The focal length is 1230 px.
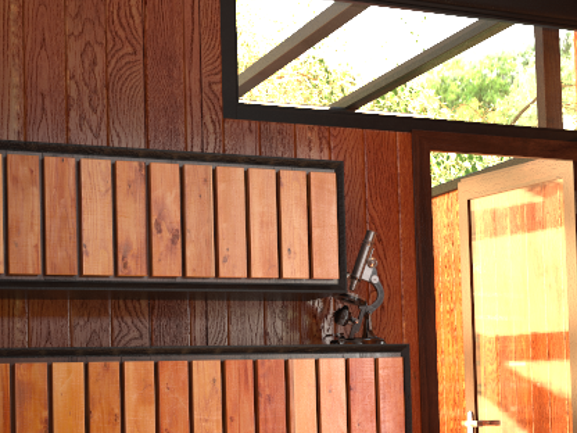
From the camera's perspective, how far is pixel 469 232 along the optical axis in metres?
4.88

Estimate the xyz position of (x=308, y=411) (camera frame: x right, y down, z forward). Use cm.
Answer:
(6, 55, 348)

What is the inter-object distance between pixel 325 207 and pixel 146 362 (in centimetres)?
70

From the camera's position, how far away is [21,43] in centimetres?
367

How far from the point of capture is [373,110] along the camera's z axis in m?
4.08

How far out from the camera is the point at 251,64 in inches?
155

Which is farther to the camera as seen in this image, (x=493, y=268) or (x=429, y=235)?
(x=493, y=268)

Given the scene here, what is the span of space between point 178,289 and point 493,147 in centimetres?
134

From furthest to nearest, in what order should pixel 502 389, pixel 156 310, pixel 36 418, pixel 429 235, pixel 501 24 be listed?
pixel 502 389
pixel 501 24
pixel 429 235
pixel 156 310
pixel 36 418

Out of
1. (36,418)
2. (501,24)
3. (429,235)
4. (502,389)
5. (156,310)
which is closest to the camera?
(36,418)

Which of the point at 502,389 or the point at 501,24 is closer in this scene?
the point at 501,24

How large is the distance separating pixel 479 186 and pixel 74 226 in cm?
202

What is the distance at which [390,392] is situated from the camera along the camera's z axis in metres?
3.58

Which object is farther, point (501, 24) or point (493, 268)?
point (493, 268)

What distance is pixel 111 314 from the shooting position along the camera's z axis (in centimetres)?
364

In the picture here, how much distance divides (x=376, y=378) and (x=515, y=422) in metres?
1.20

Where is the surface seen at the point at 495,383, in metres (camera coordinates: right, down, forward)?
(0.80, 0.65, 4.69)

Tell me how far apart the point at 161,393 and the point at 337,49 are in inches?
53.3

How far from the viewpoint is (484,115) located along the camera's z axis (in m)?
4.24

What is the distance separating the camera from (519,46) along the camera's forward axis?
14.2ft

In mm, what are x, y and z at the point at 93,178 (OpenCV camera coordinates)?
(-515, -98, 3354)

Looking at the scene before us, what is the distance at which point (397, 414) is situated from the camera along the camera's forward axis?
358 cm

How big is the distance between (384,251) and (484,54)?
81cm
